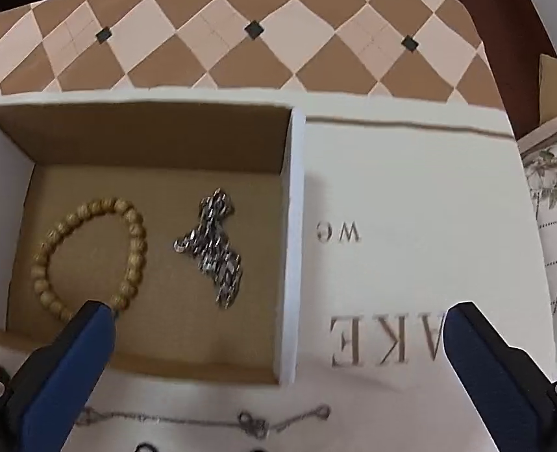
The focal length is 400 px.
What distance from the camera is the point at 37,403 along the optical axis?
0.07 metres

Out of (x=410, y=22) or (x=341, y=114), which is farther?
(x=410, y=22)

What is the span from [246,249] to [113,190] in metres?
0.09

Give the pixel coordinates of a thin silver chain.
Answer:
[254, 426]

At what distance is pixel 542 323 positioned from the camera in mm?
220

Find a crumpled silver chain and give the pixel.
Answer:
(212, 246)

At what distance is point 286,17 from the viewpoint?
27.4 cm

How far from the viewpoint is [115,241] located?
0.22 m

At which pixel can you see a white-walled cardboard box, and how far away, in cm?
[293, 242], 15.6 cm

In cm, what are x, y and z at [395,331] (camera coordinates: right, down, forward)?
(6.6, 6.1, 21.7)

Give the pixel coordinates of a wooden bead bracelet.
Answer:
(89, 257)

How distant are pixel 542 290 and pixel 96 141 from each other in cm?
29.8

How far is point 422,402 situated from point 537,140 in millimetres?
534

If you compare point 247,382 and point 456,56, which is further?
point 456,56

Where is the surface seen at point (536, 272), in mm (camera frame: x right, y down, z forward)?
(174, 35, 230)

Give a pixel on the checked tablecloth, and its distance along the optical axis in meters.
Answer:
(215, 35), 0.267 meters

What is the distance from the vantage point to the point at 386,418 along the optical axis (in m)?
0.20

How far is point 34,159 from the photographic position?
0.23 m

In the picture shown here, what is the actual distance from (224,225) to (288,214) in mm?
74

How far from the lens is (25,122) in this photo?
188 millimetres

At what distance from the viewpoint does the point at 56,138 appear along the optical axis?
0.20 metres

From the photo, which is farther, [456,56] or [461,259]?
[456,56]
